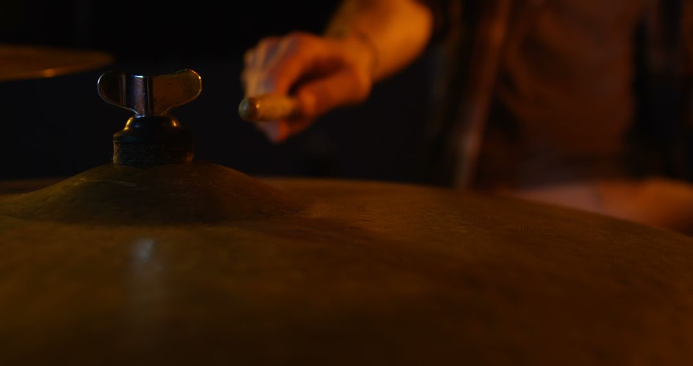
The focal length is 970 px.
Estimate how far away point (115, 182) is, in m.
0.607
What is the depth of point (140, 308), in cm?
48.8
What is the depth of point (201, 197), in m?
0.600
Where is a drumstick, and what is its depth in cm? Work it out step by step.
Position in the image: (267, 107)
Edges: (239, 110), (298, 105)
Size in the image = √((298 − 239)² + (110 − 105)²) = 59 px
True size ≈ 4.5 cm
Depth = focal length × true size / size in the image = 970 × 4.5 / 59 = 74.0 cm
